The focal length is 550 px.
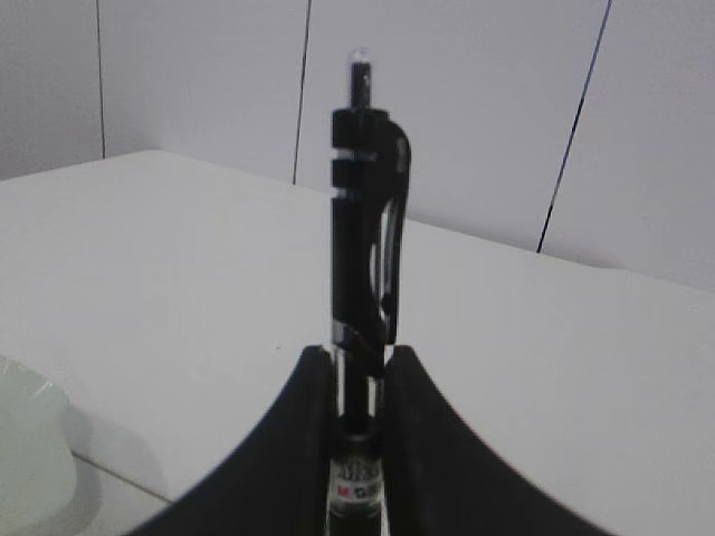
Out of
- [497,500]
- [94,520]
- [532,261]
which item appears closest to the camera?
[497,500]

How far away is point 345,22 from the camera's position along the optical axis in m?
0.794

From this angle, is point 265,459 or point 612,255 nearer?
point 265,459

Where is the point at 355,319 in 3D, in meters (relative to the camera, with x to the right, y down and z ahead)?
(-0.001, 0.015, 0.108)

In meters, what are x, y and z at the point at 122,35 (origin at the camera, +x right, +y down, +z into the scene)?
(-0.409, -0.364, 0.953)

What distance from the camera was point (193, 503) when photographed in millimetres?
65

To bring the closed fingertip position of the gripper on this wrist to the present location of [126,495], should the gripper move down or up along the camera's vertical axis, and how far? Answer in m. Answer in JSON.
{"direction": "down", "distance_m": 0.117}

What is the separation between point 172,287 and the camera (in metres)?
0.547

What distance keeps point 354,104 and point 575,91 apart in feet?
2.252

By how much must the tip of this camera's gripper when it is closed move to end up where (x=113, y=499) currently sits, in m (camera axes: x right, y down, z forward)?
(-0.138, 0.118, 0.192)

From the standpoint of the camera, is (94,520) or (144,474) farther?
(144,474)

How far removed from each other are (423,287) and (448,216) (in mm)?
238

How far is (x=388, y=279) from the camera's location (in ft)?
0.366

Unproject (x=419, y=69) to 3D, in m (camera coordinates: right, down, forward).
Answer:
(0.085, -0.249, 0.777)

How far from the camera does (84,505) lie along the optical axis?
0.307 m

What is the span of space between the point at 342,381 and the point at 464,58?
71.5cm

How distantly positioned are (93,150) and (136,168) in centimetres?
25.3

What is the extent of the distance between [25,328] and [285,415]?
0.451 m

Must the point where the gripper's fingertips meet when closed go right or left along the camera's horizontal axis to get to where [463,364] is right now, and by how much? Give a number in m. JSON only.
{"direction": "right", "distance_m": 0.093}

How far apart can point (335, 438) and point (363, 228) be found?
1.63 inches

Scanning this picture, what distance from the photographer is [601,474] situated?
38.5cm

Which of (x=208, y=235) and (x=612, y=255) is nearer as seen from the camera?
(x=208, y=235)

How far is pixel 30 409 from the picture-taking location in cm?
30.6

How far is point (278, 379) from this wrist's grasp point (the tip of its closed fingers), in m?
0.329

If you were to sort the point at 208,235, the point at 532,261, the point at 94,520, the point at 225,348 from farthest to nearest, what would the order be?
the point at 532,261 > the point at 208,235 > the point at 225,348 > the point at 94,520

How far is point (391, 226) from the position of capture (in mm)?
111

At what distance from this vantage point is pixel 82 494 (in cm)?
31.4
